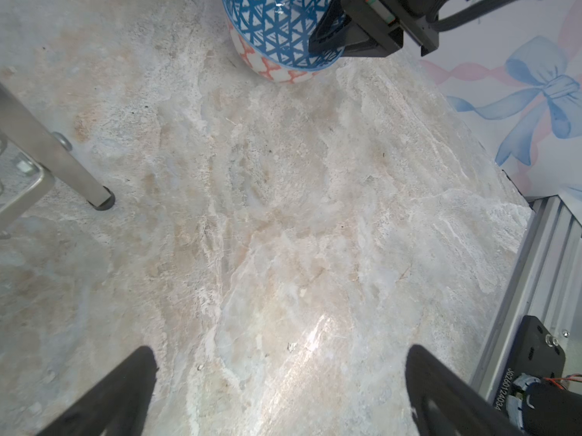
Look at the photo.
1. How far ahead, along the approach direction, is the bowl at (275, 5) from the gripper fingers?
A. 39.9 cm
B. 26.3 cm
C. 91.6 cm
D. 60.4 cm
B
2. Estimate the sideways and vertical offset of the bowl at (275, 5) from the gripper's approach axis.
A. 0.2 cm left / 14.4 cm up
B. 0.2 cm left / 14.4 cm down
A
